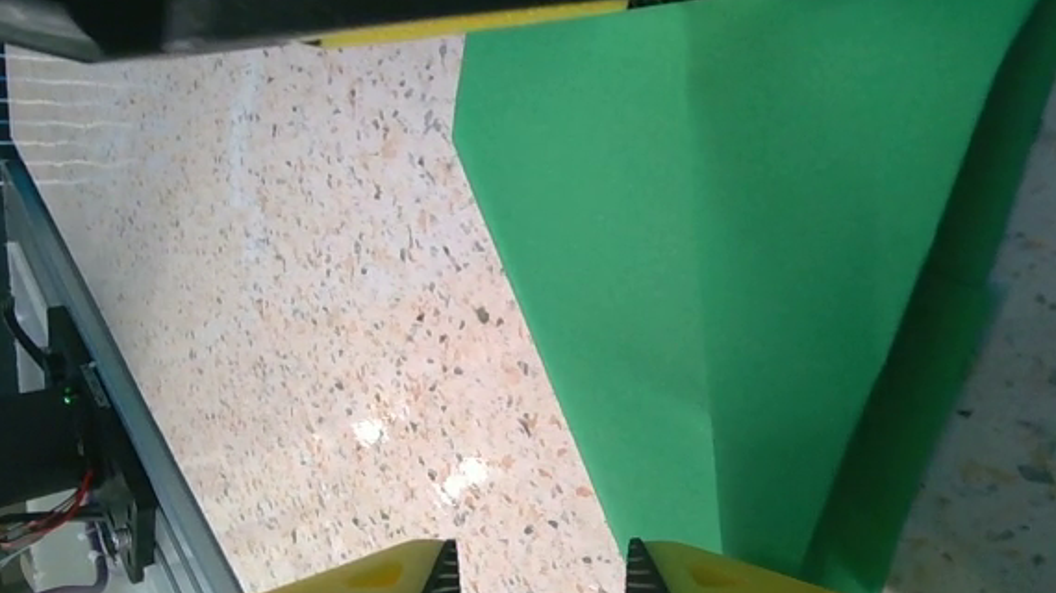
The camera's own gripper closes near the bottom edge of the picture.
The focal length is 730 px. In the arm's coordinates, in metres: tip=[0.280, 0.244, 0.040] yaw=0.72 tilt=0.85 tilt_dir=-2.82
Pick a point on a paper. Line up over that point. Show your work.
Paper: pixel (771, 188)
Spot straight below the gripper: (695, 498)
Error right in the image ≈ 0.012 m
Error up in the image ≈ 0.049 m
Image right, in the arm's axes = (cos(yaw), sin(yaw)) = (cos(0.72), sin(0.72)) = (0.752, 0.659)
Image up, in the arm's axes = (-sin(yaw), cos(yaw)) = (-0.659, 0.752)
Move = error right * image right + error up * image up = 0.012 * (0.752, 0.659) + 0.049 * (-0.659, 0.752) = (-0.023, 0.045) m
Target = tip + move = (0.280, 0.244) + (-0.023, 0.045) = (0.257, 0.289) m
Distance to move = sqrt((-0.023)^2 + 0.045^2) = 0.051 m
Lined up before the move (within 0.02 m)? 0.051 >= 0.02, so no
